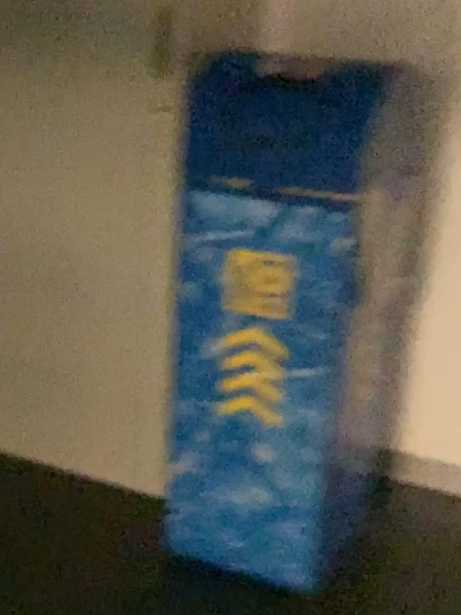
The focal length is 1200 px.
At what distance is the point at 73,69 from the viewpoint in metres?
2.70

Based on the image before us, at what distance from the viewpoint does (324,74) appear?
233 cm

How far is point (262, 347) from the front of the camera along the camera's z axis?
244 centimetres

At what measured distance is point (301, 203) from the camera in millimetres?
2330

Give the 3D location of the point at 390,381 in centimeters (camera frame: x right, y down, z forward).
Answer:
(37, 17, 280)

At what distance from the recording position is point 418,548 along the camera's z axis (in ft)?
9.16

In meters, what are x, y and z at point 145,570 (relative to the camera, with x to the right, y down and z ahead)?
(-0.19, 0.58, 2.63)

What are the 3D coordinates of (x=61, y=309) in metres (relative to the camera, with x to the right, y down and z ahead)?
(-0.41, 0.00, 2.90)

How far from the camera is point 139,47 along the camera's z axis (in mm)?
2626

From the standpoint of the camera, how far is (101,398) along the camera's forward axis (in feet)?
9.61

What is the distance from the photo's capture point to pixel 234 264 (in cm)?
241

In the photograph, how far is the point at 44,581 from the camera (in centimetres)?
254
